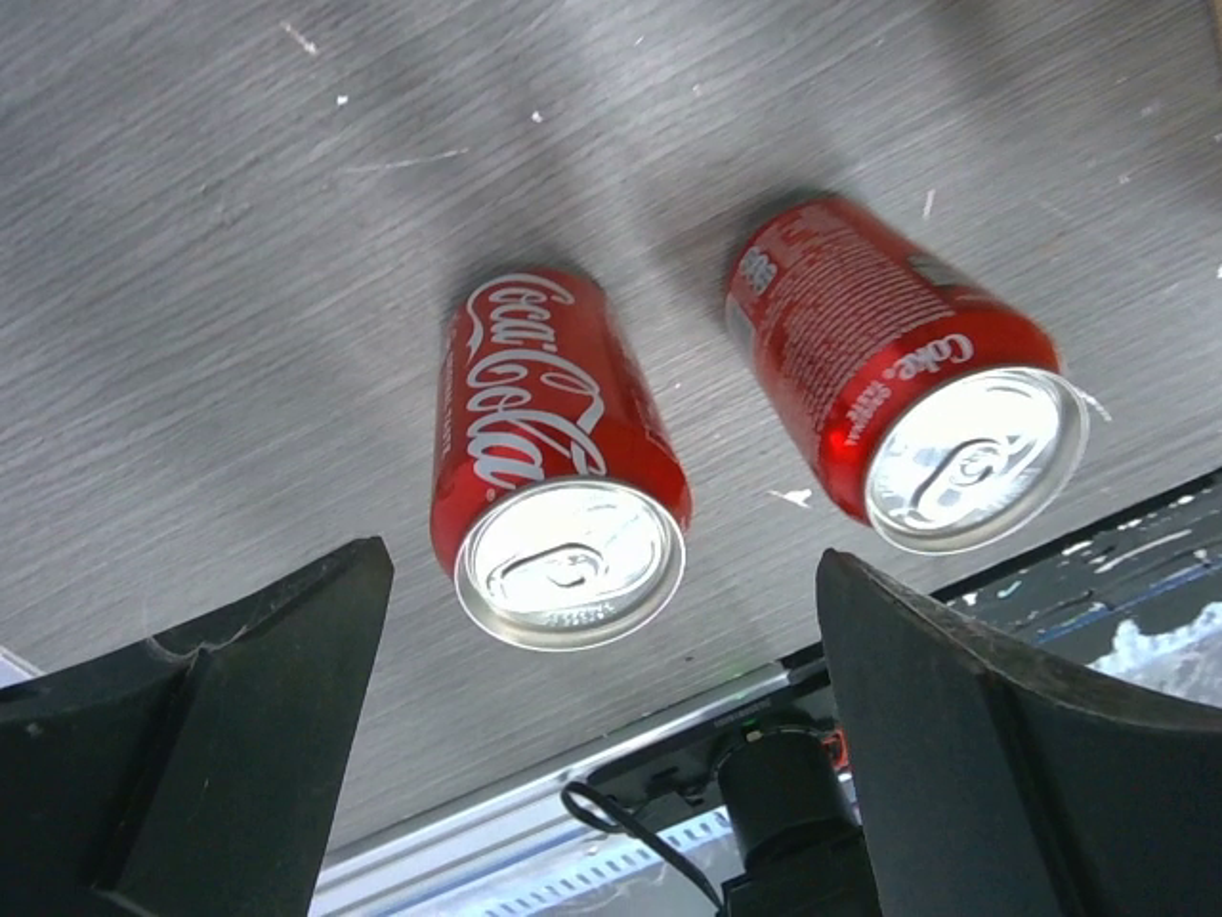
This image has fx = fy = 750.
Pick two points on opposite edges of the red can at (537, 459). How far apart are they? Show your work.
True size ~ 5.7 cm
Opposite edges: (436, 459), (676, 459)
Size in the image = 676 - 436 = 240 px
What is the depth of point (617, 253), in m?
0.250
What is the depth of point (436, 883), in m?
0.464
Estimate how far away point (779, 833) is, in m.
0.354
